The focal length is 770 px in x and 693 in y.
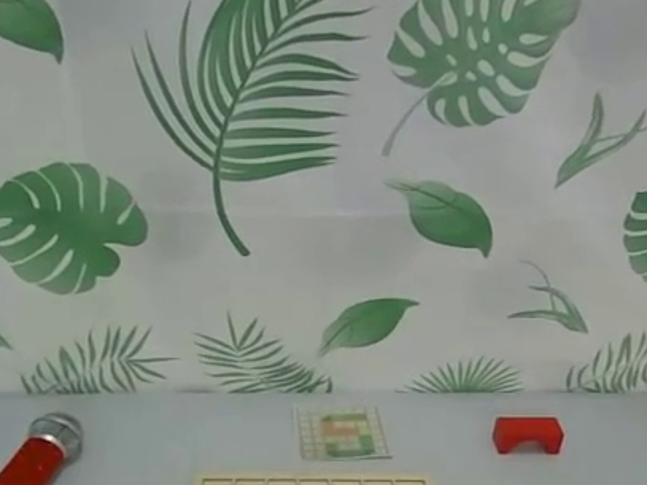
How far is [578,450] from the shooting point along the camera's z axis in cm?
73.8

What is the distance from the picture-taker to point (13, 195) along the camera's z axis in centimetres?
68.8

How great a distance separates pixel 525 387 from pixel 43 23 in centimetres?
61.5

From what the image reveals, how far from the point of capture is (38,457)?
66.6 centimetres

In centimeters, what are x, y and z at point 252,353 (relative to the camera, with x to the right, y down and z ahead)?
(-7.5, 13.0, 79.7)

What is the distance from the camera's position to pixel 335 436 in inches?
29.76

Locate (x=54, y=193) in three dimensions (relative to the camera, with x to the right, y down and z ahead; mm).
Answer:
(-242, -47, 699)

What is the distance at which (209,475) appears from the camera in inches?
27.07

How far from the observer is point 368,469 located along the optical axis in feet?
2.31

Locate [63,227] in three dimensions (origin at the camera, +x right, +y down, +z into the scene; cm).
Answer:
(-24.1, -1.4, 71.6)

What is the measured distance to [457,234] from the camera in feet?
2.35

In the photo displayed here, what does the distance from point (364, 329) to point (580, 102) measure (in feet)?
1.01

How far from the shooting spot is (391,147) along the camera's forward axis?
2.202 feet

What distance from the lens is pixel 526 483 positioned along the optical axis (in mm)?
697

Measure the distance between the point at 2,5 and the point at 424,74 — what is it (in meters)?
0.33
